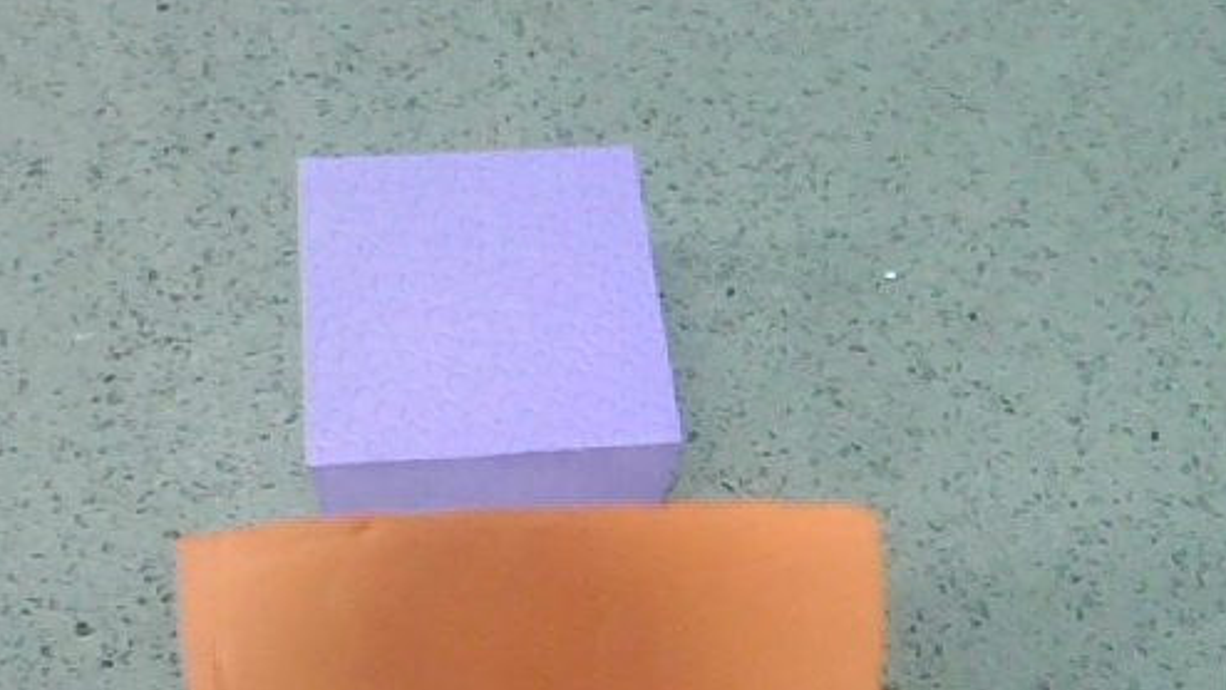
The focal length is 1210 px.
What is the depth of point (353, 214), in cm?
21.0
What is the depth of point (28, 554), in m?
0.24
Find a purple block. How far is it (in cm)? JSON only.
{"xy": [487, 363], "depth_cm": 19.8}
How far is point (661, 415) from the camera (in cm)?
19.5
